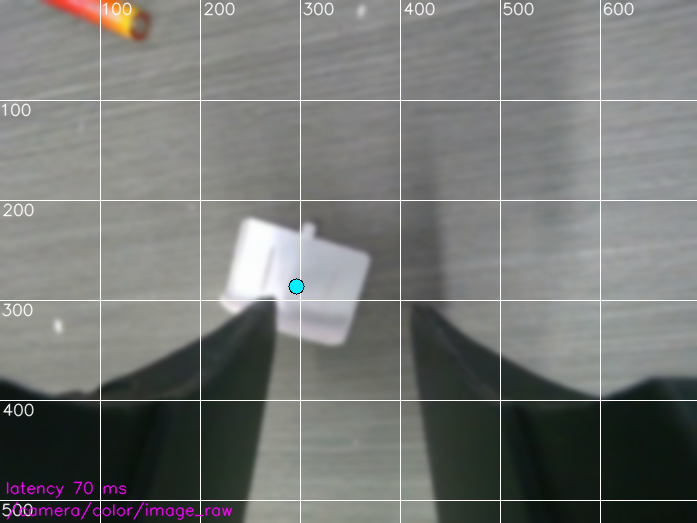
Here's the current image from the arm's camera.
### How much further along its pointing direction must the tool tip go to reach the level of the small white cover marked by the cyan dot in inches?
approximately 0.5 inches

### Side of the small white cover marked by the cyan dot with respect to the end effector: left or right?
left

